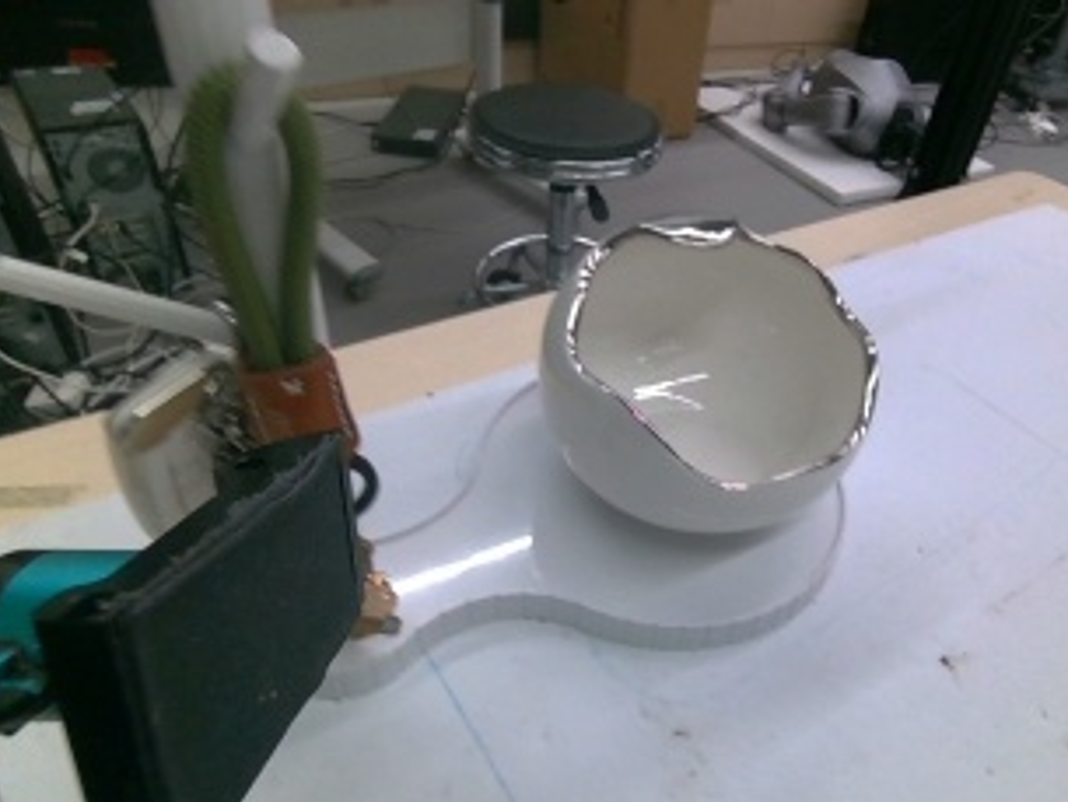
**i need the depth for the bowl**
Approx. 35.3 cm.

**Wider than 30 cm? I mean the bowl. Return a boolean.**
False

